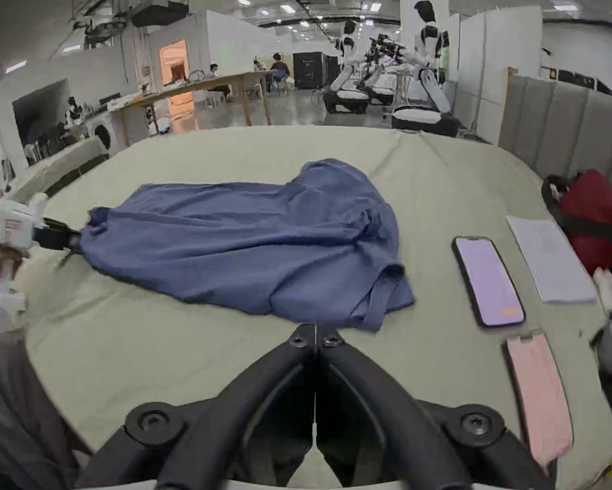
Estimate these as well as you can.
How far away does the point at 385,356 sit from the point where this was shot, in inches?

About 8.5 inches.

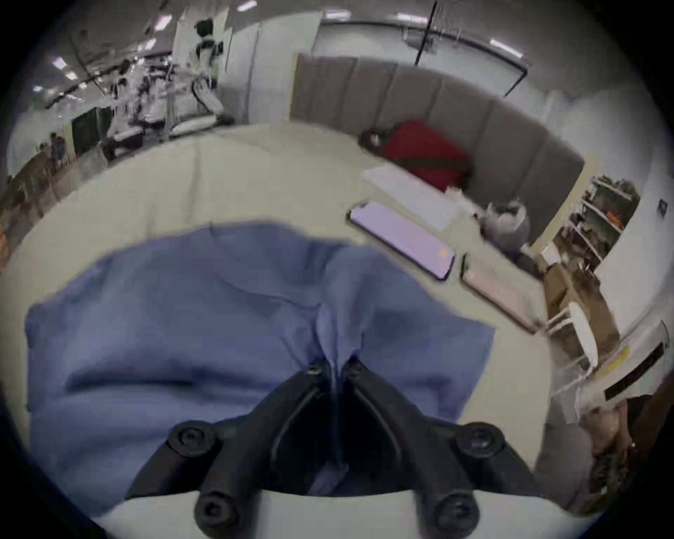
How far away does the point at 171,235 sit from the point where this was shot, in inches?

About 7.0 inches.

